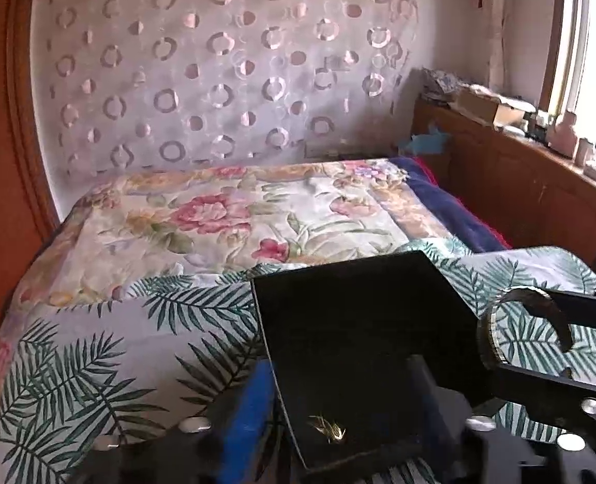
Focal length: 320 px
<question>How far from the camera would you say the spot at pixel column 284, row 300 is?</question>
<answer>8.3 inches</answer>
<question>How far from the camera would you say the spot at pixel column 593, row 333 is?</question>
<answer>8.3 inches</answer>
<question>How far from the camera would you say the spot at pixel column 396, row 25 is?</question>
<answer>63.6 inches</answer>
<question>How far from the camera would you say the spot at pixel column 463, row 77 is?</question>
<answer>70.7 inches</answer>
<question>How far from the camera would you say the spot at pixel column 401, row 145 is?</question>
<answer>69.9 inches</answer>
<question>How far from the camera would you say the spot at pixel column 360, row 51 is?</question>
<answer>66.5 inches</answer>
